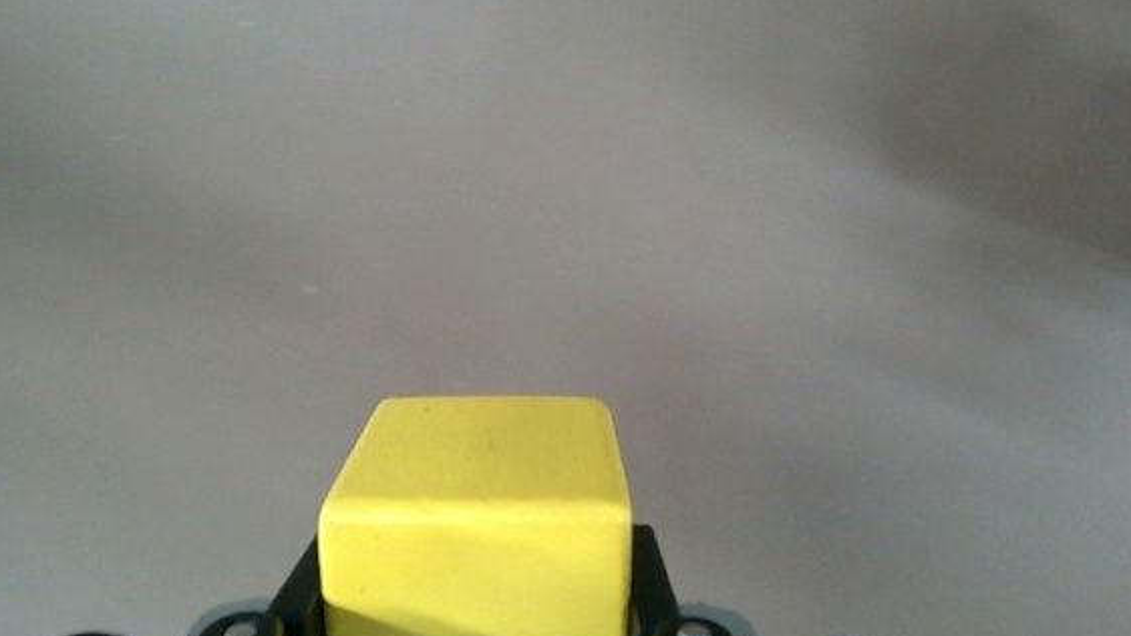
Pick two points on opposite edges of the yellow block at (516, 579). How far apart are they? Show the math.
Physical span ~ 4.8 cm
Edge pixels: (322, 579), (628, 579)
Apparent span = 628 - 322 = 306 px
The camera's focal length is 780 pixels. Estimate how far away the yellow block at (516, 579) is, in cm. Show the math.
Depth = focal length * physical span / apparent span = 780 * 4.8 / 306 = 12.2 cm
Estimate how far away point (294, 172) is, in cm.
42.4
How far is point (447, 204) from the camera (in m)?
0.425
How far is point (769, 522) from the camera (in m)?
0.458
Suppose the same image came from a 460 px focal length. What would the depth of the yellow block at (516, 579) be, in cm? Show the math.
Depth = focal length * physical span / apparent span = 460 * 4.8 / 306 = 7.2 cm
